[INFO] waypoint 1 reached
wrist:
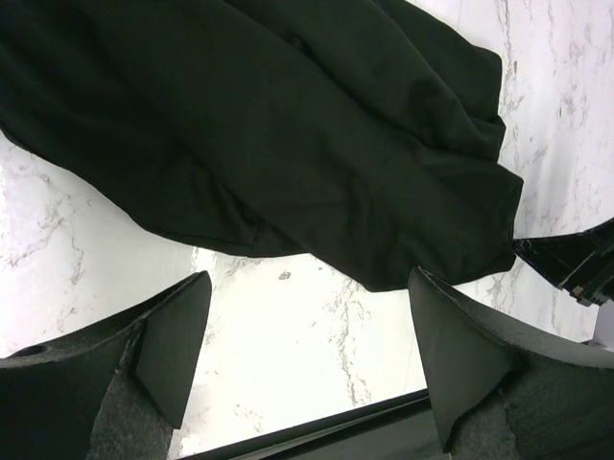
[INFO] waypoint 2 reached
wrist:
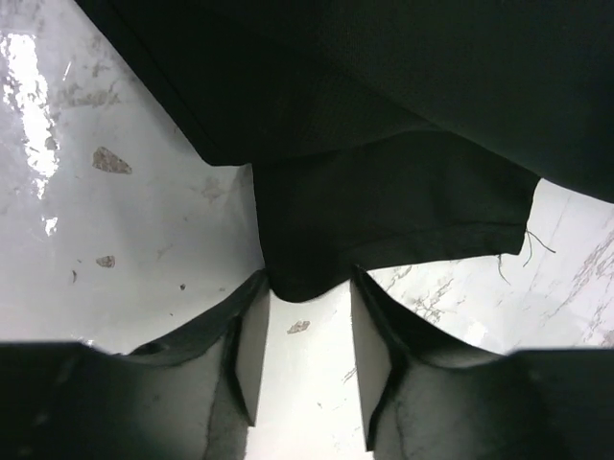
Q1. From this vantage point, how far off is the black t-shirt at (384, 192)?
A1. 15.6 centimeters

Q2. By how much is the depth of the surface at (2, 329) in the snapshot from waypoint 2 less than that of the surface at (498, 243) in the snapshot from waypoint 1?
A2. 31.3 centimeters

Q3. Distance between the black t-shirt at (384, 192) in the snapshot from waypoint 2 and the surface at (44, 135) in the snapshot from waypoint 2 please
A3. 11.6 centimeters

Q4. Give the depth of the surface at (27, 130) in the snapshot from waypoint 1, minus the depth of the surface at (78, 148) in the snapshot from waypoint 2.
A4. 8.7 centimeters

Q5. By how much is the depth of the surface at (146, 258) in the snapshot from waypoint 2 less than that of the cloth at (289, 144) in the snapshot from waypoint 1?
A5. 13.7 centimeters

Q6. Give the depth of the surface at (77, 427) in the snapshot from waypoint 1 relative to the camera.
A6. 6.7 centimeters

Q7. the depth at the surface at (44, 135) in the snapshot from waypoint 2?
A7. 10.1 centimeters

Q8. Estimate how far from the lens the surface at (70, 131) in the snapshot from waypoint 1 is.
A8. 20.1 centimeters

